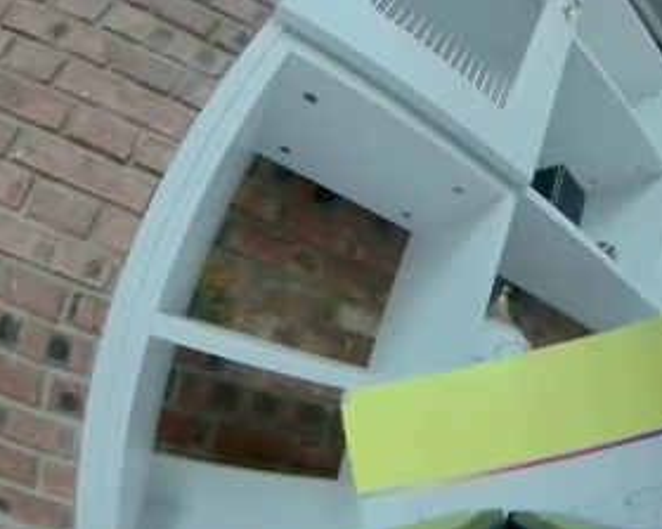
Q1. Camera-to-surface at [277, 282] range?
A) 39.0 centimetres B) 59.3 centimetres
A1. B)

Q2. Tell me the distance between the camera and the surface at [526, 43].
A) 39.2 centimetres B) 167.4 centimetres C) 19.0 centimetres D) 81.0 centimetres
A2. A)

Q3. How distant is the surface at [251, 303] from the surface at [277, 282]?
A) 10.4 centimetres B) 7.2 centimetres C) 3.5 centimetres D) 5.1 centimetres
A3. D)

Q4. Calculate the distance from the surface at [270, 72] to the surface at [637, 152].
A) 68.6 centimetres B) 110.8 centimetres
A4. A)

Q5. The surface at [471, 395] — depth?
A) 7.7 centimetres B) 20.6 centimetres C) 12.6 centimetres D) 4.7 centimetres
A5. C)

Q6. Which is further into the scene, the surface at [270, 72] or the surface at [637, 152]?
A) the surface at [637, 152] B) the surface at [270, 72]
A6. A)

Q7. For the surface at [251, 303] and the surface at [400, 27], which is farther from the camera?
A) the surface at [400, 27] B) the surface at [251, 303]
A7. B)

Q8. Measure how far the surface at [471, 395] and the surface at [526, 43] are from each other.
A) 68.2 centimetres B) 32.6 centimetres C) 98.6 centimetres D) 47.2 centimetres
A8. D)

